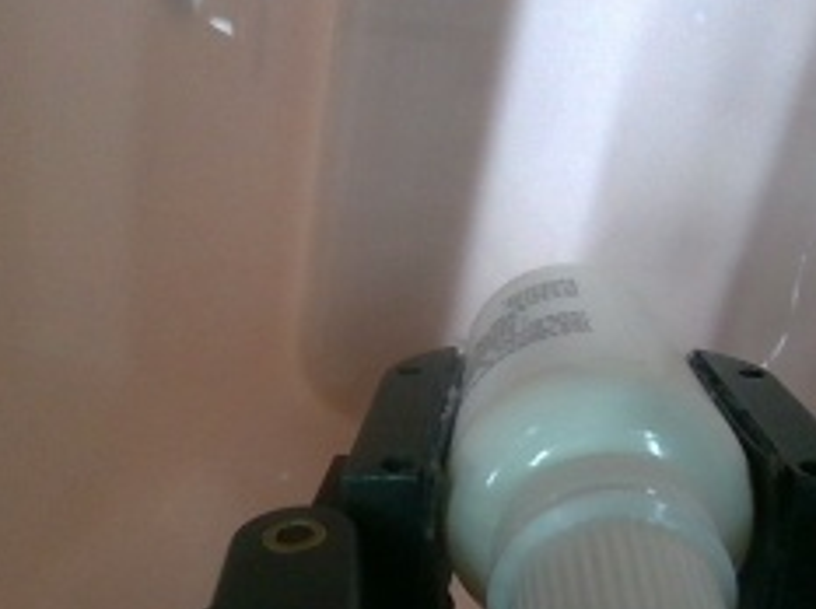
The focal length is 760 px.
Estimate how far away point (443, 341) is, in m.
0.172
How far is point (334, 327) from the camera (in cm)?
17.2
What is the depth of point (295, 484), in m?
0.177
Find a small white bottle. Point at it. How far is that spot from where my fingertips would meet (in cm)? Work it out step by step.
Where the fingertips would meet: pixel (555, 439), depth ≈ 11.2 cm
Small white bottle: pixel (597, 512), depth ≈ 6.9 cm
Ahead = object depth − fingertip depth = 6.9 − 11.2 = -4.3 cm
Right of the fingertips ≈ 0.0 cm
Down from the fingertips ≈ 0.4 cm
Straight-line distance = √(ahead² + right² + down²) = √((-4.3)² + 0.0² + 0.4²) = 4.3 cm
